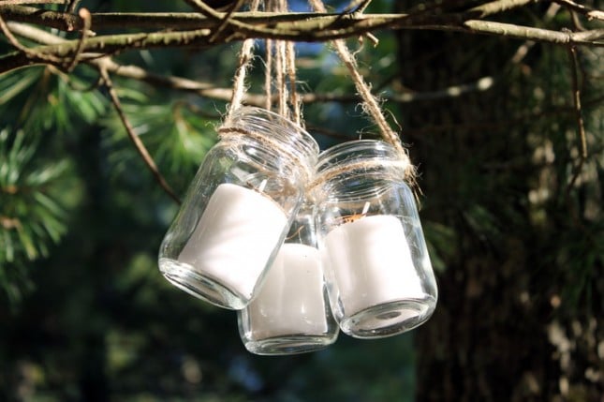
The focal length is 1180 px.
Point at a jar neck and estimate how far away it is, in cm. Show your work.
Position in the image: (273, 136)
Edge pixels: (231, 116), (317, 156)
Apparent size = sqrt((317 - 231)^2 + (156 - 116)^2) = 95 px
Real size ≈ 5.5 cm
Distance from the camera = focal length * real size / apparent size = 1180 * 5.5 / 95 = 68.3 cm
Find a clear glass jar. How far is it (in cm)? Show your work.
Position in the image: (238, 208)
Edge pixels: (195, 294), (283, 118)
Apparent size = sqrt((283 - 195)^2 + (294 - 118)^2) = 197 px
Real size ≈ 11.2 cm
Distance from the camera = focal length * real size / apparent size = 1180 * 11.2 / 197 = 67.1 cm
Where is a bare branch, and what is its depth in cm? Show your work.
Position in the image: (136, 137)
Edge pixels: (98, 69), (179, 203)
Apparent size = sqrt((179 - 98)^2 + (203 - 69)^2) = 157 px
Real size ≈ 11.2 cm
Distance from the camera = focal length * real size / apparent size = 1180 * 11.2 / 157 = 84.2 cm
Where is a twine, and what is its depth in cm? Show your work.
Position in the image: (269, 145)
Edge pixels: (222, 126), (312, 168)
Apparent size = sqrt((312 - 222)^2 + (168 - 126)^2) = 99 px
Real size ≈ 5.7 cm
Distance from the camera = focal length * real size / apparent size = 1180 * 5.7 / 99 = 67.9 cm
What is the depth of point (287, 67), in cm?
74.5
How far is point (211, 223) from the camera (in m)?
0.66
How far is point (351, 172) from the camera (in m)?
0.70
